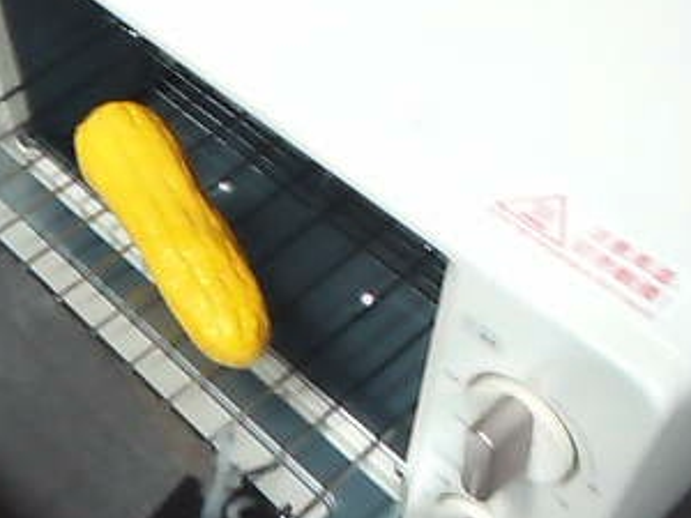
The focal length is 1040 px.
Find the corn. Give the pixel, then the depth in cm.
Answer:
(169,229), 39.3 cm

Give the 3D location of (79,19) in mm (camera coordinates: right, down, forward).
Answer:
(-126, -114, 488)

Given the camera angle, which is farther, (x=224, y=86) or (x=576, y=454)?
(x=224, y=86)

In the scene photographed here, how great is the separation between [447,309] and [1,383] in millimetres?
266

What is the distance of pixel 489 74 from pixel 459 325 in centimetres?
7.9

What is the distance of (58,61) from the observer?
19.39 inches

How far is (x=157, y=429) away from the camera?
464 millimetres

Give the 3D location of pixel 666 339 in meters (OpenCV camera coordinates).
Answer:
(0.077, 0.020, 0.262)

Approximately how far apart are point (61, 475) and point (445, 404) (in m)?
0.205

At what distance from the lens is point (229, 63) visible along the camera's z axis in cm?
32.1

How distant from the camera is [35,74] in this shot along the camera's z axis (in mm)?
486

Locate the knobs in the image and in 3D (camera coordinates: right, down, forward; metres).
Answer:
(496, 433), at (0.040, 0.047, 0.284)

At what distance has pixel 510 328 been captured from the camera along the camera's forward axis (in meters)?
0.279

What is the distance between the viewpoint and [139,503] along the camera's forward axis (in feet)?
1.447

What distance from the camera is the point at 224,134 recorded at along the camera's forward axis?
22.14 inches

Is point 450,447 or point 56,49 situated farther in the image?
point 56,49

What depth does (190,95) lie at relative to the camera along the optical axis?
0.561 metres

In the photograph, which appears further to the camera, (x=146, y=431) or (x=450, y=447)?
(x=146, y=431)

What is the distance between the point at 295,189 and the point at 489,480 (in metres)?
0.277
